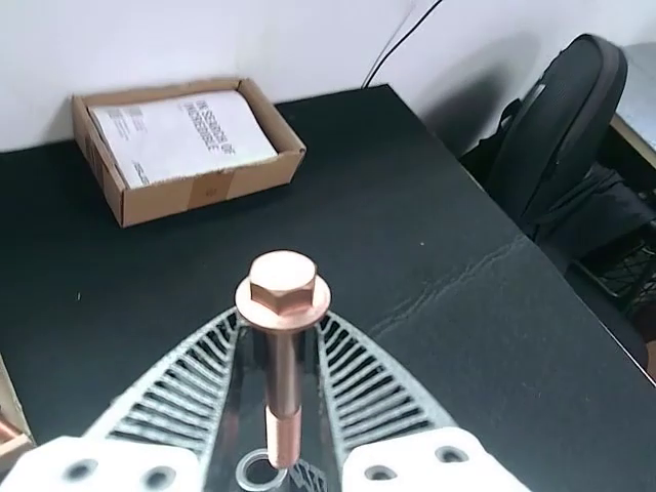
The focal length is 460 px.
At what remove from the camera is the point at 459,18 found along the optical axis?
26.70 inches

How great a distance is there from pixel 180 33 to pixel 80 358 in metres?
0.30

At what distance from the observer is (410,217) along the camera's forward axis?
556 millimetres

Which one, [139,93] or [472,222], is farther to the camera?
[472,222]

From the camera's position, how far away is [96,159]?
408 mm

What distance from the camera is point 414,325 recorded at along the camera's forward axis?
0.47 metres

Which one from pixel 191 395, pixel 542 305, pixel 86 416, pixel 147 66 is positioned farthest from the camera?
pixel 542 305

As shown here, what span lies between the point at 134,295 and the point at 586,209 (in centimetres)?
88.3

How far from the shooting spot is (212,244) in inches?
17.09

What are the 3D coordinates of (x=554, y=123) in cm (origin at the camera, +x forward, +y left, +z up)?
(77.4, -37.6, 20.5)

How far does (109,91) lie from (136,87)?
0.03 m

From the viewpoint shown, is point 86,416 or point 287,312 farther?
point 86,416

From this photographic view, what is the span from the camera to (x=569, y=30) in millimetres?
922

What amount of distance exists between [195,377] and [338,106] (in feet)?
1.90

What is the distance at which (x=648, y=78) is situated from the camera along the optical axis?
1114mm

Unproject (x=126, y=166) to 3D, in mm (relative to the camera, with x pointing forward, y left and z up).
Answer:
(402, 174, 69)

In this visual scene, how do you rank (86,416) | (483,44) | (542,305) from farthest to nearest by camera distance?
1. (483,44)
2. (542,305)
3. (86,416)

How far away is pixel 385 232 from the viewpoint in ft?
1.73

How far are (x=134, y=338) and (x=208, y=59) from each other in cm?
29.2

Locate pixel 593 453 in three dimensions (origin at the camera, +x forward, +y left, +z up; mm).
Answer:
(460, -264, -206)

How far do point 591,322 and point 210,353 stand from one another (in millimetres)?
586

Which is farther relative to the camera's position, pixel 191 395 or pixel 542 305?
pixel 542 305

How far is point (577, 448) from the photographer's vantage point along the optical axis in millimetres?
456
